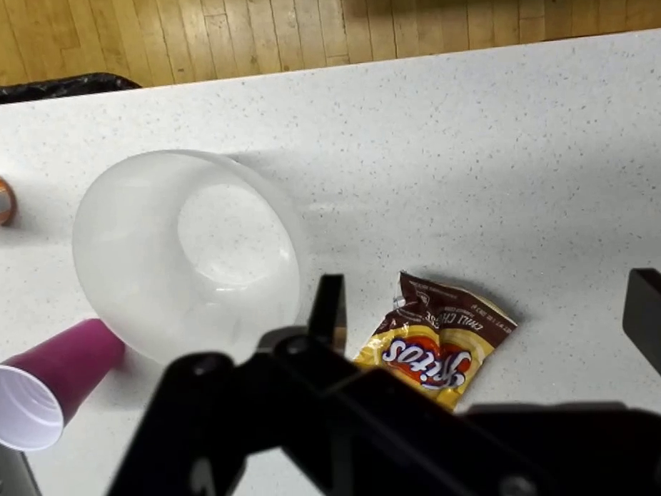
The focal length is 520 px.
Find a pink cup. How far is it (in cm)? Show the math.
Location: (26, 393)
Edges: (33, 348), (67, 422)
Size in pixels = sqrt((67 - 33)**2 + (422 - 348)**2) = 81 px
Physical size ~ 7.8 cm
Depth = focal length * physical size / size in pixels = 520 * 7.8 / 81 = 50.1 cm
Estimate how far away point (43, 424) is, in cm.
50.4
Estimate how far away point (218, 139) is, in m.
0.484
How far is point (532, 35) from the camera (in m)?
1.254
